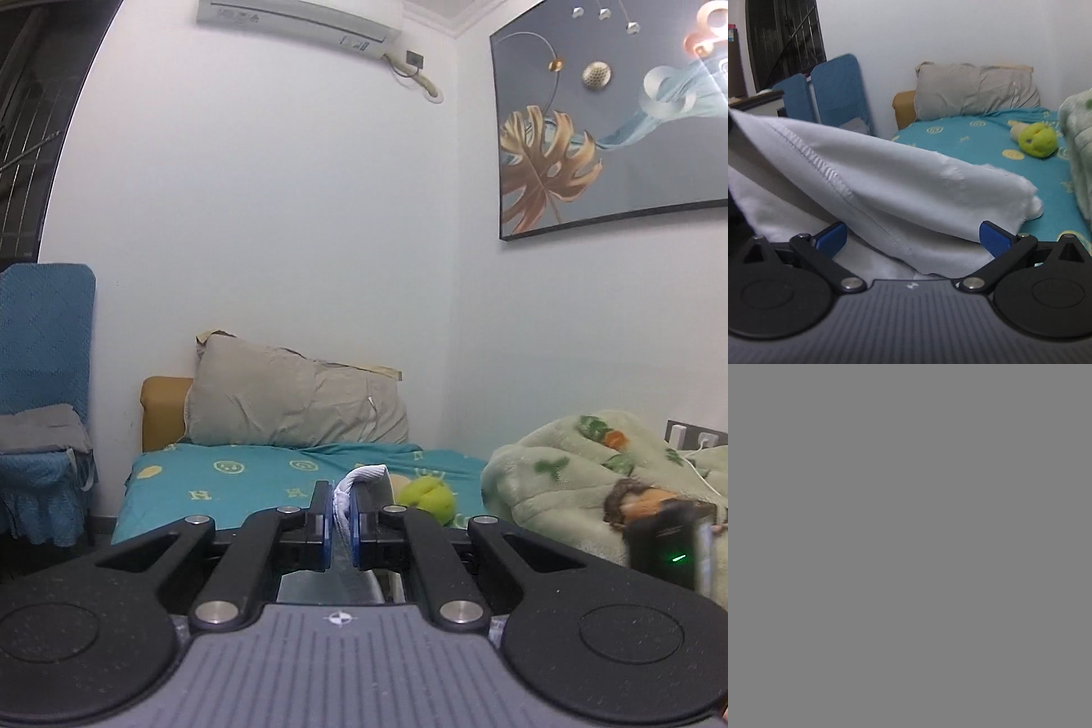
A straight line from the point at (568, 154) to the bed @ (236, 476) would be 129.6 cm long.
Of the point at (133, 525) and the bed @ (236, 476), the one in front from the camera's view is the point at (133, 525).
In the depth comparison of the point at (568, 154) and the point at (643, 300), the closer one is the point at (643, 300).
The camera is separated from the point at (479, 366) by 145.9 cm.
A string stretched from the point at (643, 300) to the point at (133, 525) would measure 122.0 cm.
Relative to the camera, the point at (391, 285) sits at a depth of 151.8 cm.
